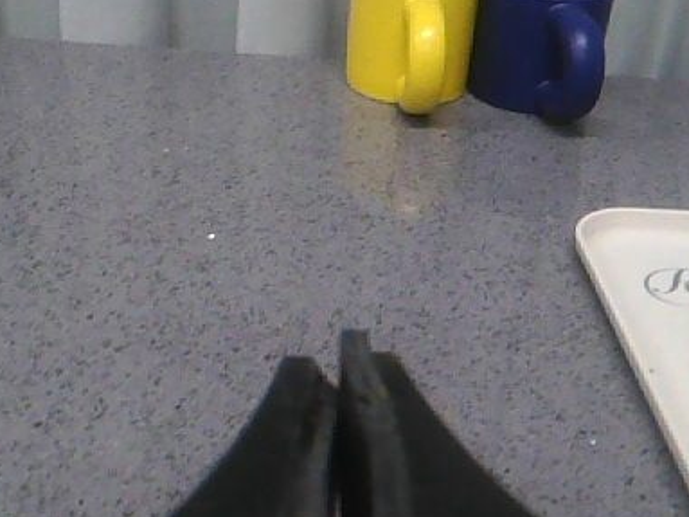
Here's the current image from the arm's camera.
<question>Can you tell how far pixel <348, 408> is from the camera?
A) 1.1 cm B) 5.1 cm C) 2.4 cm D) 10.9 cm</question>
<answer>D)</answer>
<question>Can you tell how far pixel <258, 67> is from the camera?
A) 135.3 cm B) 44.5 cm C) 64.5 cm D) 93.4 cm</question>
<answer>C)</answer>
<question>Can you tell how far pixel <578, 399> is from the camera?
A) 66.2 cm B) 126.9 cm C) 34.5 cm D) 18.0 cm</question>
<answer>C)</answer>
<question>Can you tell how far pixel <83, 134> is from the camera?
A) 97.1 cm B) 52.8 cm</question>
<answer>B)</answer>
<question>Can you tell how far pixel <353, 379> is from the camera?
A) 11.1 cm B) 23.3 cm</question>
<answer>A)</answer>
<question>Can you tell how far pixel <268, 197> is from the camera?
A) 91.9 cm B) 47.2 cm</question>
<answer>B)</answer>
